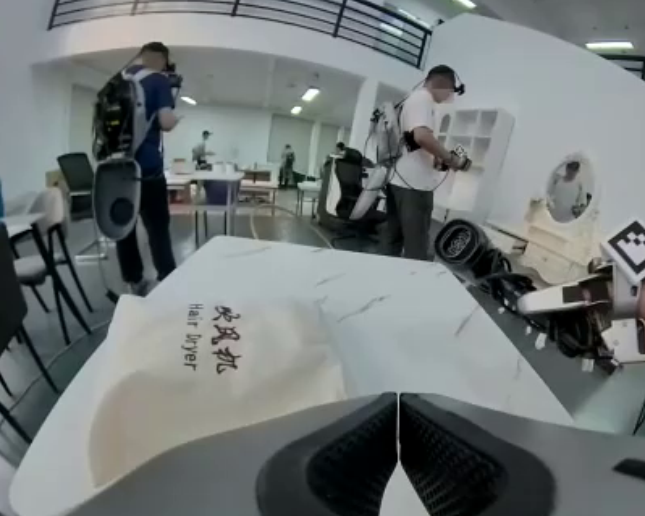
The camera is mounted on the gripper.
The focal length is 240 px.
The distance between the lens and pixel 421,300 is 51.1 cm.
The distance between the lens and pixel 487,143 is 210.1 cm.
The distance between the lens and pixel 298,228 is 356.2 cm.
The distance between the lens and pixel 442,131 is 277.9 cm.
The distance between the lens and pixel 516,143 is 191.1 cm.
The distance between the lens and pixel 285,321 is 31.5 cm.
